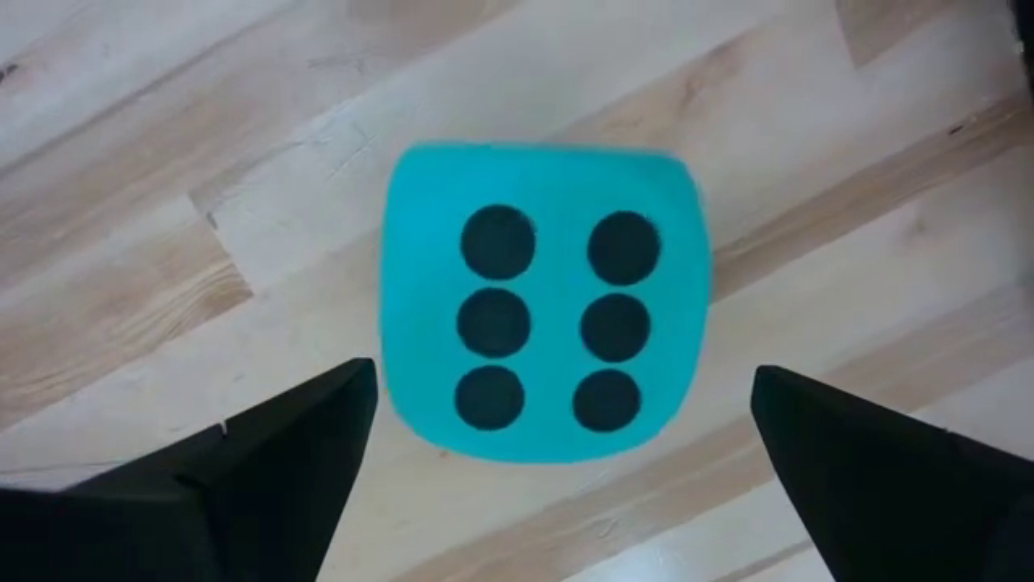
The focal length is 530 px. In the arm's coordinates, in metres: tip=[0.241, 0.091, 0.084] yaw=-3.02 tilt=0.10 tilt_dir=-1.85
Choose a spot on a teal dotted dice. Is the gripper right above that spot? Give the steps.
Teal dotted dice: pixel (542, 307)
Spot straight below the gripper: (559, 352)
Offset right in the image ~ -0.004 m
Offset up in the image ~ 0.012 m
Image right, in the arm's axes = (cos(yaw), sin(yaw)) = (cos(-3.02), sin(-3.02)) = (-0.993, -0.121)
Image up, in the arm's axes = (-sin(yaw), cos(yaw)) = (0.121, -0.993)
Move = offset right * image right + offset up * image up = -0.004 * (-0.993, -0.121) + 0.012 * (0.121, -0.993) = (0.005, -0.011) m
Goal = tip + move = (0.241, 0.091) + (0.005, -0.011) = (0.246, 0.080) m
Distance to move = sqrt(0.005**2 + (-0.011)**2) = 0.012 m
Lined up (within 0.02 m)? 0.012 < 0.02, so yes
